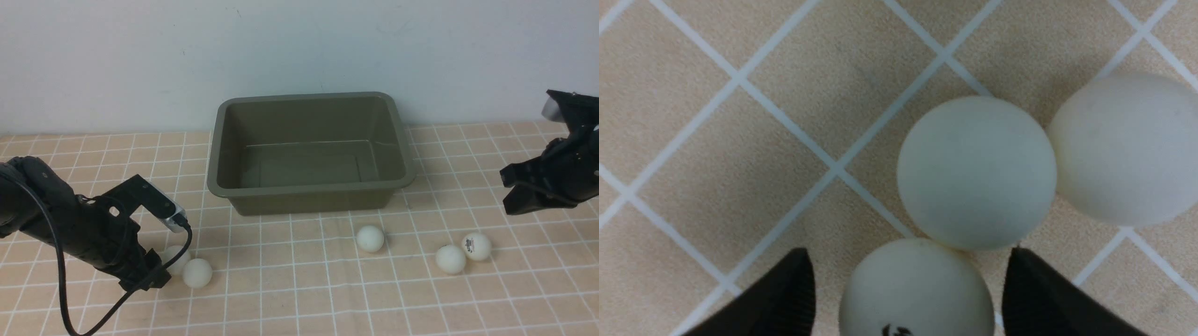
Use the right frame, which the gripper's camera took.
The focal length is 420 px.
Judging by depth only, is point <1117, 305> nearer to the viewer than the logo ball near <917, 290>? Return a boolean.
false
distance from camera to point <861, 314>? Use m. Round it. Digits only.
0.09
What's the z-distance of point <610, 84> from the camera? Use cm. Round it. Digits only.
12
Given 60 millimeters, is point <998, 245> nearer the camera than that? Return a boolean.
false
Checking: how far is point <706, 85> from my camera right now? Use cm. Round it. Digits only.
13
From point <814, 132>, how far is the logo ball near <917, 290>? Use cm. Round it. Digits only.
6
